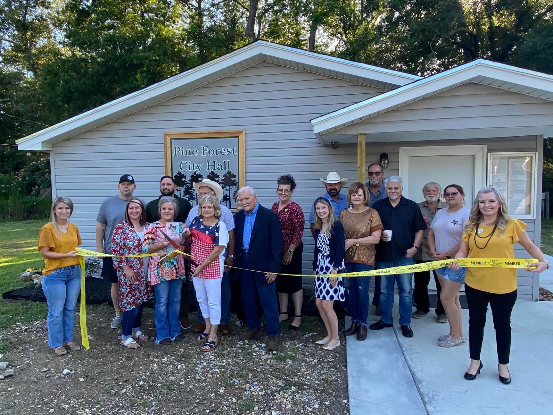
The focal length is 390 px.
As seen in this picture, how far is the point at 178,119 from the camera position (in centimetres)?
644

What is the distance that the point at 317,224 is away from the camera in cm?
406

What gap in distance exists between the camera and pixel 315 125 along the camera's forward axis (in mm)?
4560

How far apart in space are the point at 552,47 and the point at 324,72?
13276 millimetres

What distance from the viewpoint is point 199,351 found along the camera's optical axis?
401 centimetres

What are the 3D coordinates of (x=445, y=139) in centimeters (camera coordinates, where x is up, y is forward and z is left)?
(95, 553, -236)

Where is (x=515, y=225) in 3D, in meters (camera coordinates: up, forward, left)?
(-0.15, 3.18, -1.90)

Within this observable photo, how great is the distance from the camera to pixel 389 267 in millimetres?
4184

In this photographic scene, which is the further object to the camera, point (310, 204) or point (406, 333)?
point (310, 204)

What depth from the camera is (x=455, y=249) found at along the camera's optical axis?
3.95 m

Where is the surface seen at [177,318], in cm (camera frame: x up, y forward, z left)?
(-122, 422, 108)

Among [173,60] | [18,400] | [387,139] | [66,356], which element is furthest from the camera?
[173,60]

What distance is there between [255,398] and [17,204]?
21.8 metres

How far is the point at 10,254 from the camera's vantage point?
10.1 meters

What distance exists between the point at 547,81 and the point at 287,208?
2855mm

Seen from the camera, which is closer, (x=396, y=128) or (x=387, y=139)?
(x=396, y=128)

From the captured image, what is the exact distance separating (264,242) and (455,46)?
17.6 m

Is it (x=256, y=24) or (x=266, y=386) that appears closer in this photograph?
(x=266, y=386)

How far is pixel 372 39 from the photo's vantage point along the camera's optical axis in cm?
1703

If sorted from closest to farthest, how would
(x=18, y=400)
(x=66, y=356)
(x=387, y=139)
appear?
(x=18, y=400) < (x=66, y=356) < (x=387, y=139)

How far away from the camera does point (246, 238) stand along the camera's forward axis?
4093 millimetres

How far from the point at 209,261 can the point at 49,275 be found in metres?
1.58

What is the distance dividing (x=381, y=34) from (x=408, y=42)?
1.35 m
